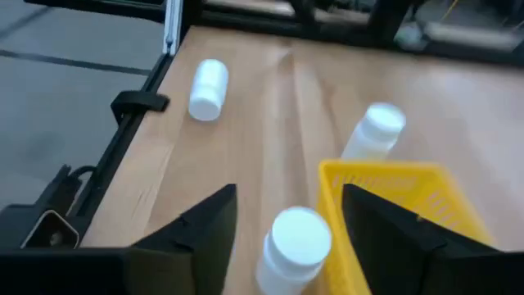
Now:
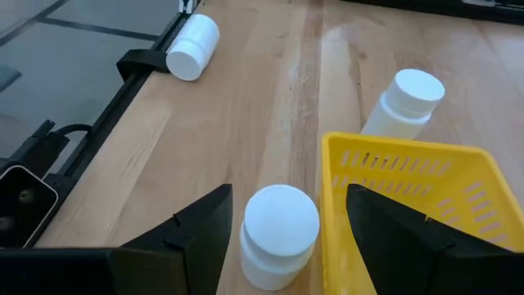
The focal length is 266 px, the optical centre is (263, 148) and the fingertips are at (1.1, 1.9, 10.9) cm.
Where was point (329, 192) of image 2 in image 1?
[332, 210]
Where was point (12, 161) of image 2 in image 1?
[43, 206]
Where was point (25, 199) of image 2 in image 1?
[54, 242]
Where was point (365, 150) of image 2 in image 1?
[351, 173]
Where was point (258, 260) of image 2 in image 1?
[279, 269]
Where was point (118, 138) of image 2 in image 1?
[124, 177]
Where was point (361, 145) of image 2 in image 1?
[348, 169]
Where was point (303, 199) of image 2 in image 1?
[312, 220]
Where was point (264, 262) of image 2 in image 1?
[284, 271]
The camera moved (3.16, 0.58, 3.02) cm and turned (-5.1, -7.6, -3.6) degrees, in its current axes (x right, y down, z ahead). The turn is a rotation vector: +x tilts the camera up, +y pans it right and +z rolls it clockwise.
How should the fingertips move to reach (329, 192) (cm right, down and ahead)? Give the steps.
Same point in image 1: (332, 210)
Lens distortion: small
Corrected for the turn = (332, 210) rotated by (5.1, 7.6, 3.6) degrees = (366, 193)
Parallax in x = 366 − 329 = 37 px
Pixels from centre = 366 − 263 = 103 px
Depth = (focal length × move right − pixels from centre × move ahead) ÷ parallax = (266 × 3.16 − 103 × 3.02) ÷ 37 = (840.56 − 311.06) ÷ 37 = 529.5 ÷ 37 = 14.3 cm
Right of the camera = (x − centre x) × depth ÷ focal length = (329 − 263) × 14.3 ÷ 266 = 3.5 cm
Down from the camera = (y − centre y) × depth ÷ focal length = (192 − 148) × 14.3 ÷ 266 = 2.4 cm
From the fingertips = (right, down, depth) − fingertips = (3.5, 2.4, 14.3) − (1.1, 1.9, 10.9) = (2.4, 0.5, 3.4) cm
Between the fingers? no
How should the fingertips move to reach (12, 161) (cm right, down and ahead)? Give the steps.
Same point in image 1: (43, 206)
Lens distortion: small
Corrected for the turn = (43, 206) rotated by (5.1, 7.6, 3.6) degrees = (97, 166)
Parallax in x = 97 − 12 = 85 px
Pixels from centre = 97 − 263 = -166 px
Depth = (focal length × move right − pixels from centre × move ahead) ÷ parallax = (266 × 3.16 − (-166) × 3.02) ÷ 85 = (840.56 − (-501.32)) ÷ 85 = 1341.88 ÷ 85 = 15.8 cm
Right of the camera ≈ -15.1 cm
Down from the camera ≈ 0.8 cm
From the fingertips = (right, down, depth) − fingertips = (-15.1, 0.8, 15.8) − (1.1, 1.9, 10.9) = (-16.2, -1.1, 4.9) cm
Between the fingers? no
